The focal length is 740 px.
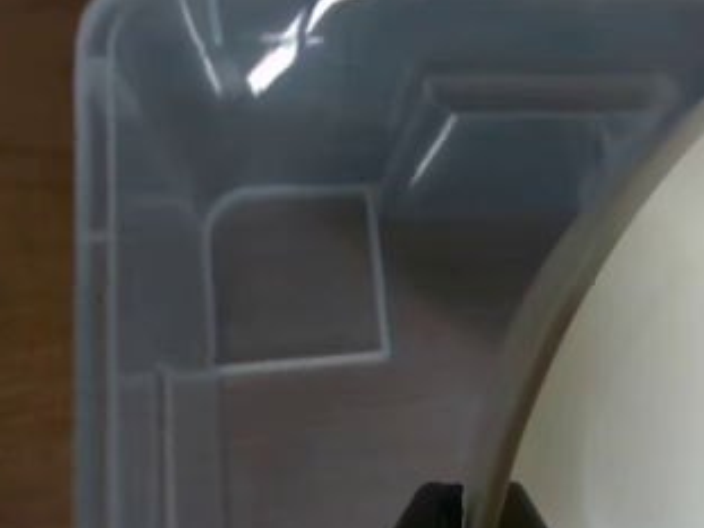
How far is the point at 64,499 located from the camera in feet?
0.92

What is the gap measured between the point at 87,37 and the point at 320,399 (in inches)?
6.53

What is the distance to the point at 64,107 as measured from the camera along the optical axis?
0.32 meters

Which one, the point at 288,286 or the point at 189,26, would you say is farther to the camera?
the point at 288,286

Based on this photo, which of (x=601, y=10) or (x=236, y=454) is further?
(x=236, y=454)

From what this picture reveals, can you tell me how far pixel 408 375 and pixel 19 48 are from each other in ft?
0.69

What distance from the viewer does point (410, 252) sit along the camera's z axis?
0.32 meters

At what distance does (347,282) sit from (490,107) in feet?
0.33

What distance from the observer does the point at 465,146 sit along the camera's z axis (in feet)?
0.88

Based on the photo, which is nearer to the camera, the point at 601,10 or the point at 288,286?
the point at 601,10

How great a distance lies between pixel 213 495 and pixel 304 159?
5.14 inches

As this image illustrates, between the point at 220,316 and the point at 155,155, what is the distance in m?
0.10

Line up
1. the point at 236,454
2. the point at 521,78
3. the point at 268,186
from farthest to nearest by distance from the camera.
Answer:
1. the point at 268,186
2. the point at 236,454
3. the point at 521,78

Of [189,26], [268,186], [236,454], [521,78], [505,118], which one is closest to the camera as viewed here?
[189,26]

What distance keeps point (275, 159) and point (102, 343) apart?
0.454ft

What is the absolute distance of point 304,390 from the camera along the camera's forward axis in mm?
298

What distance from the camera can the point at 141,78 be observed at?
193mm

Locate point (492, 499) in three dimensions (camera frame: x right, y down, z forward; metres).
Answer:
(0.016, 0.026, 0.080)

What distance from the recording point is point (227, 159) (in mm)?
279

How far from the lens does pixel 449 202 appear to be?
314 millimetres

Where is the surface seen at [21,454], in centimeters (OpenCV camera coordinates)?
(-11.8, 6.9, 28.4)

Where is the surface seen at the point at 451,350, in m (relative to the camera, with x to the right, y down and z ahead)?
(0.043, 0.036, 0.307)

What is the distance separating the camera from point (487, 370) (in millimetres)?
306
